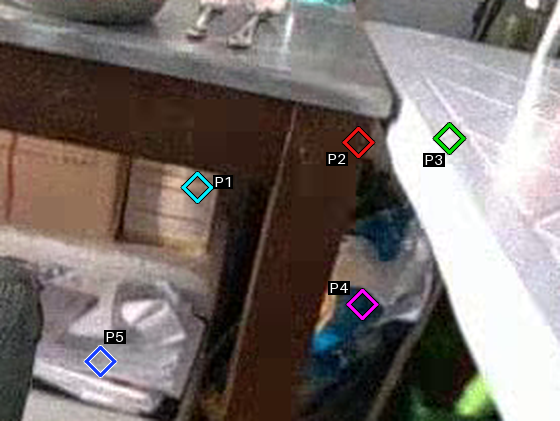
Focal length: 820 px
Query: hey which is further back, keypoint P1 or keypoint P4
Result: Keypoint P1.
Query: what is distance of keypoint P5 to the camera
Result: About 97.9 cm.
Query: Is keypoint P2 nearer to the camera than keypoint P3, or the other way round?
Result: Keypoint P3.
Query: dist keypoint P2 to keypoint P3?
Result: About 11.7 cm.
